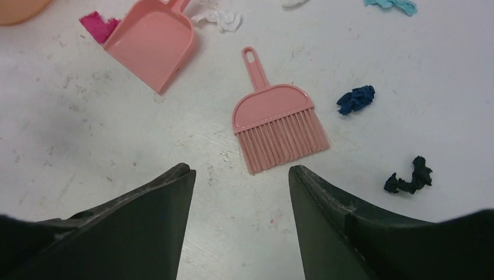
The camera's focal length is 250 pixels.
State the lateral offset of the pink hand brush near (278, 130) with respect to the gripper tips. [inches] 2.0 in to the right
Looking down from my wrist, is the dustpan near (151, 43) off to my left? Return a boolean. true
Relative to the TCP, is the brush handle near (254, 68) off to the right? Return a boolean. true
By how much should the gripper move forward to bring its tips level with the brush handle near (254, 68)? [inches] approximately 10.2 in
How far must the arm move sideways so the gripper is aligned with the dark blue scrap near (355, 99)? [inches] 6.1 in to the right
